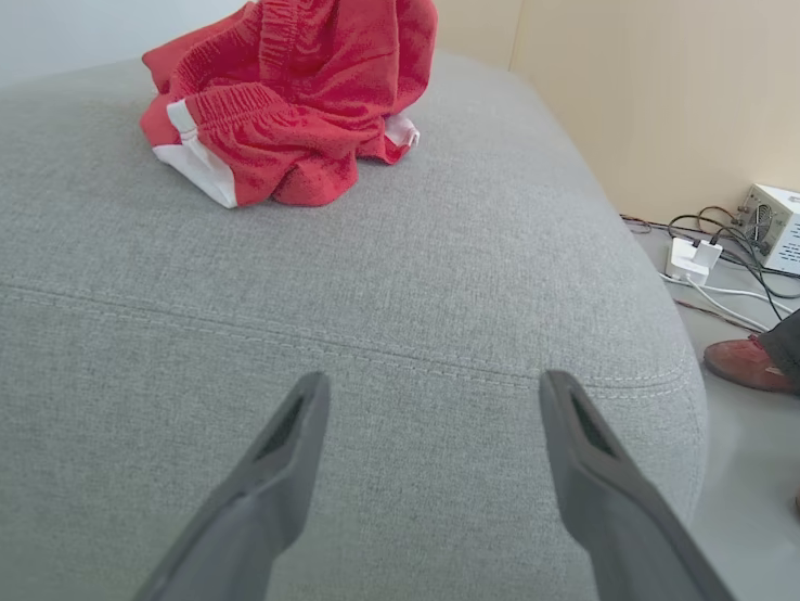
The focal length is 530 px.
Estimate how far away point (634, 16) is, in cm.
116.3
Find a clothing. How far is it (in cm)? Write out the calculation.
Pixel: (291, 81)
Opposite edges: (245, 5), (356, 171)
Size in pixels = sqrt((356 - 245)^2 + (171 - 5)^2) = 200 px
True size: about 10.2 cm
Distance = focal length * true size / size in pixels = 530 * 10.2 / 200 = 27.0 cm
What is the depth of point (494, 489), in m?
0.228
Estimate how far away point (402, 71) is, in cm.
30.3
